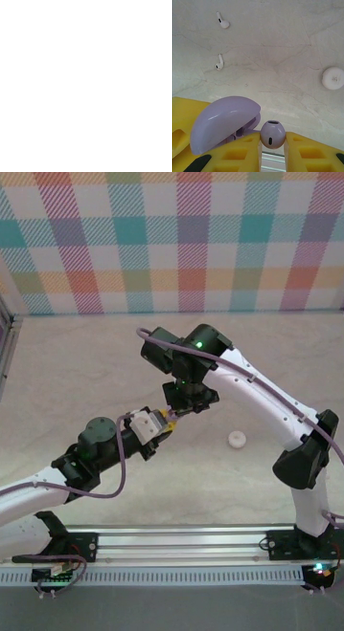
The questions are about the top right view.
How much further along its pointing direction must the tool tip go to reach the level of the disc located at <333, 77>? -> About 200mm along the axis.
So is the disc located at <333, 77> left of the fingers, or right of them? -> It's right for the disc located at <333, 77>.
